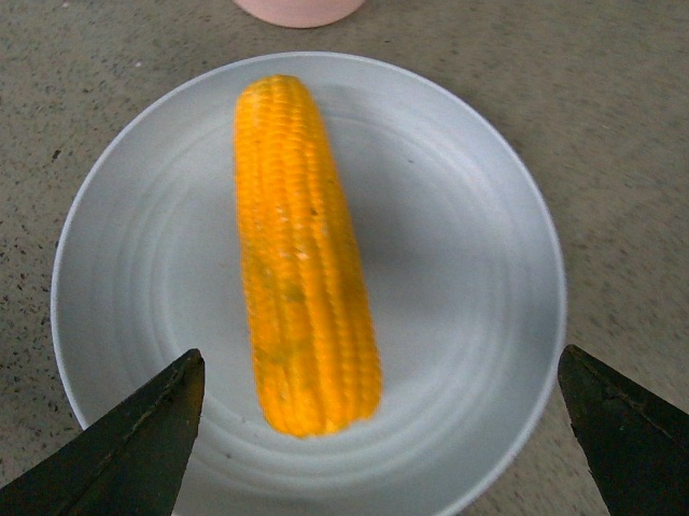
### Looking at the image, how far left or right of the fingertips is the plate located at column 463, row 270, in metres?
right: 0.05

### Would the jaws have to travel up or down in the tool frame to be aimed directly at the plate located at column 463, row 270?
down

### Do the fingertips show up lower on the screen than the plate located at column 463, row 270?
Yes

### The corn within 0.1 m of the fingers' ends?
Yes

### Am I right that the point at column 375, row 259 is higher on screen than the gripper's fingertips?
Yes

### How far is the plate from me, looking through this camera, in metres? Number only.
0.21

